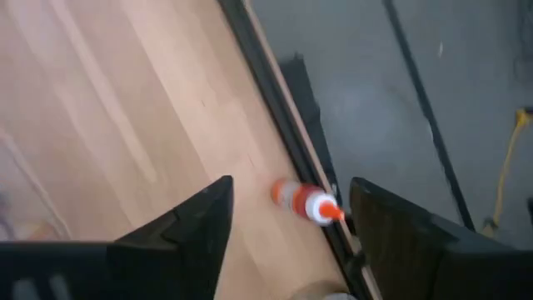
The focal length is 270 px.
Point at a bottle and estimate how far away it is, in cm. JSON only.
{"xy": [301, 197], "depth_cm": 27.6}
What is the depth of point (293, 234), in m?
0.35
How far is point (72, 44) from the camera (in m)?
0.26
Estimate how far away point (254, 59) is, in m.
0.32
